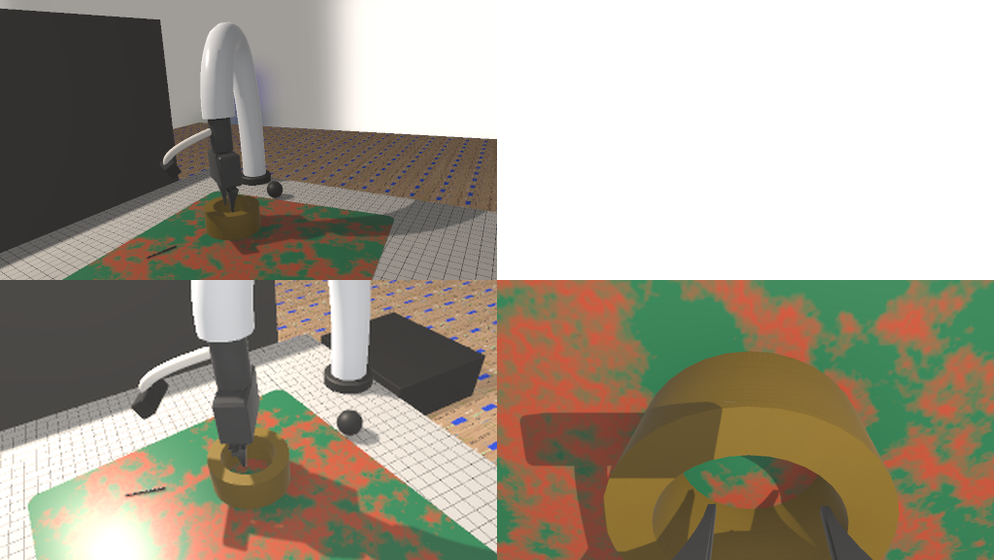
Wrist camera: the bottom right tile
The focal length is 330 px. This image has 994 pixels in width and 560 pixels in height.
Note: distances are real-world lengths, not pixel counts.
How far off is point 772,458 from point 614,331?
95 millimetres

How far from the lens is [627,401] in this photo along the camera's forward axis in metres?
0.15

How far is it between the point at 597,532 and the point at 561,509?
0.03m

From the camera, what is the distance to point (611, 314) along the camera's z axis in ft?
0.44

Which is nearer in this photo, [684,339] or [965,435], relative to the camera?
[684,339]

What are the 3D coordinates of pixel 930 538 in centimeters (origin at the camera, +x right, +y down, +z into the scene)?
(11.2, 7.1, 20.0)

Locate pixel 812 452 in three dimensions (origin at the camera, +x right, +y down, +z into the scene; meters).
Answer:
(0.022, 0.011, 0.108)

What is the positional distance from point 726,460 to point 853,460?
0.08 m

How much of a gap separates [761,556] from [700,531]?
0.185 ft

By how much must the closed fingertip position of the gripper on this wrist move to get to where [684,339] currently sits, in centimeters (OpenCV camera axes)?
(-3.5, -7.0, 0.3)

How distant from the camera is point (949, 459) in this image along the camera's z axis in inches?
6.63

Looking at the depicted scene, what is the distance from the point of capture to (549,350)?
14.2 cm

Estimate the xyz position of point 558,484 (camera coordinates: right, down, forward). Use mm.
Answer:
(-103, 35, 183)

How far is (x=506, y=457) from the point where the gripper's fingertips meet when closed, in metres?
0.14

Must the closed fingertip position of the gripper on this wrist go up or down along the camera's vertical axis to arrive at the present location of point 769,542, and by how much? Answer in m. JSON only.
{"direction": "down", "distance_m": 0.027}

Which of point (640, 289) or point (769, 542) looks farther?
point (769, 542)

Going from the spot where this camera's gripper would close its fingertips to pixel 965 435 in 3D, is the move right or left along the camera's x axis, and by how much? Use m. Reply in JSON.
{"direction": "right", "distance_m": 0.098}

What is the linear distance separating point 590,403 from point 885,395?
137 millimetres

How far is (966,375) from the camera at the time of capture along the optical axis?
0.14 meters

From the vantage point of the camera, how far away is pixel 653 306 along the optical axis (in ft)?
0.43

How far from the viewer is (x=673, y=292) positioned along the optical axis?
0.421 ft

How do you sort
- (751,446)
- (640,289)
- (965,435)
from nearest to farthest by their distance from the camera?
(751,446)
(640,289)
(965,435)

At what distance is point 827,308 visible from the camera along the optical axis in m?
0.13

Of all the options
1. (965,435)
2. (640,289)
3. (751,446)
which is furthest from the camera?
(965,435)

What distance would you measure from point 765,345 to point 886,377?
0.06m

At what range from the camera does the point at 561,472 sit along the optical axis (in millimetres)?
178

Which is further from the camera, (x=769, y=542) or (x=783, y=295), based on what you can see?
(x=769, y=542)
